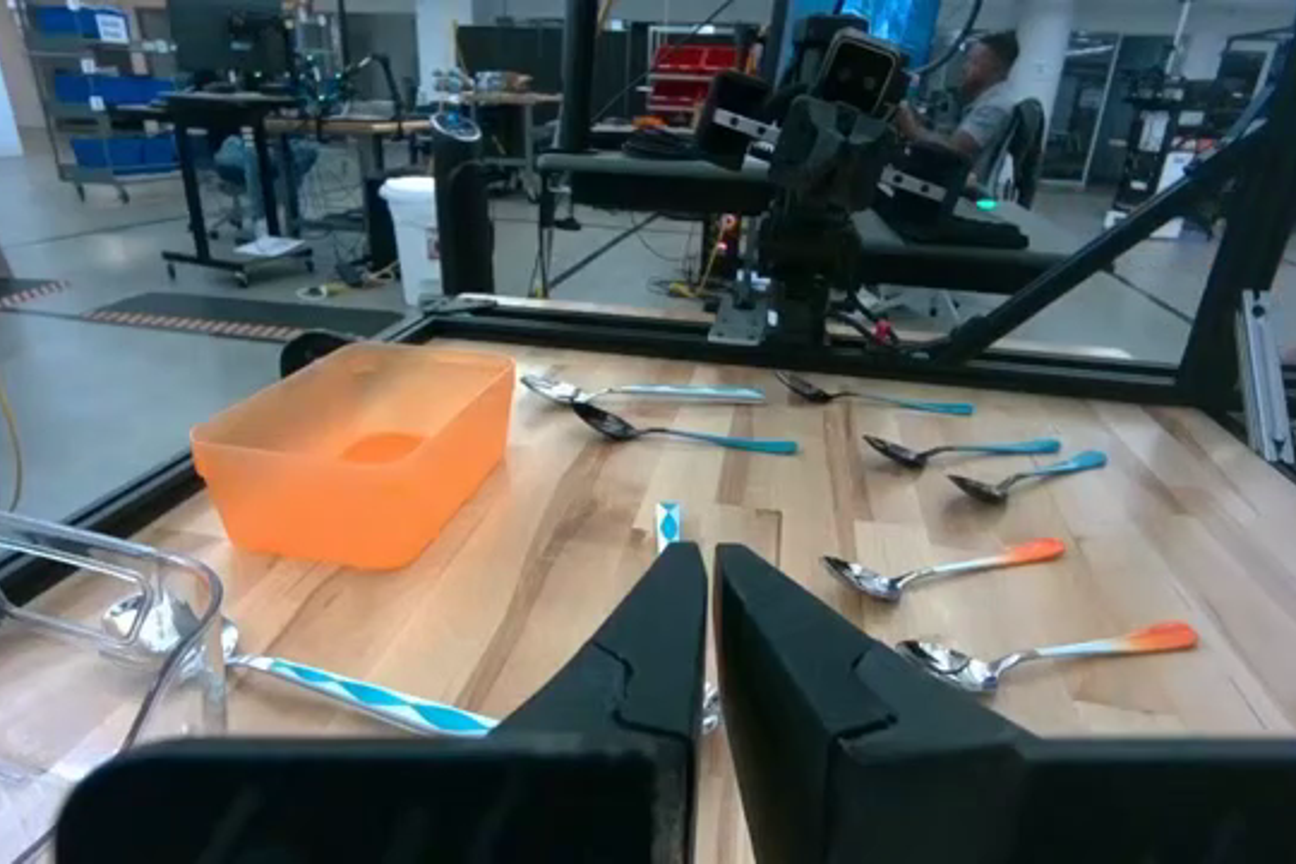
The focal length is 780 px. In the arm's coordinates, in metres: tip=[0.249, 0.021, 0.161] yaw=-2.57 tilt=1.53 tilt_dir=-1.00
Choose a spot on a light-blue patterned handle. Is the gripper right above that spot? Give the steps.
Light-blue patterned handle: at (430, 718)
Going straight down, the gripper lands: below the image
Gap right in the image: about -0.085 m
Gap up in the image: about 0.144 m
Image right, in the arm's axes = (cos(yaw), sin(yaw)) = (cos(-2.57), sin(-2.57)) = (-0.841, -0.541)
Image up, in the arm's axes = (-sin(yaw), cos(yaw)) = (0.541, -0.841)
Move = gap right * image right + gap up * image up = -0.085 * (-0.841, -0.541) + 0.144 * (0.541, -0.841) = (0.149, -0.075) m
Target = tip + move = (0.249, 0.021) + (0.149, -0.075) = (0.398, -0.054) m
Length of the move = sqrt(0.149^2 + (-0.075)^2) = 0.167 m
Lined up (within 0.02 m)? 0.167 >= 0.02, so no
